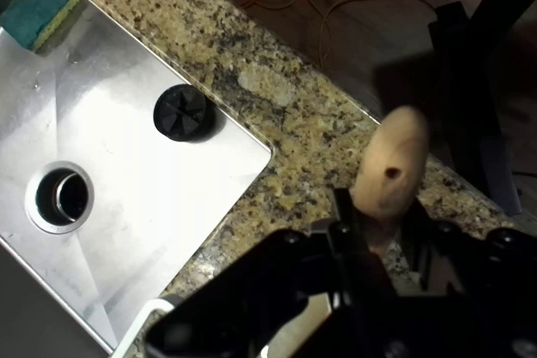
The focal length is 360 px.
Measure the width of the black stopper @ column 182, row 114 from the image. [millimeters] Roughly 87 millimeters.
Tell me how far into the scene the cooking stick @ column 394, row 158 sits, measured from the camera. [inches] It's about 5.2 inches away.
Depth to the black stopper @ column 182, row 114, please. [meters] It's about 0.516 meters away.
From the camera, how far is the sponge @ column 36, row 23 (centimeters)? The camera is 55.5 centimeters from the sponge @ column 36, row 23.
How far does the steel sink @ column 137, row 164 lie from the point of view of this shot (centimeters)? Estimated at 55.4 centimeters.
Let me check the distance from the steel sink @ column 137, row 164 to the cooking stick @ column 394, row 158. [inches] ~20.2 inches
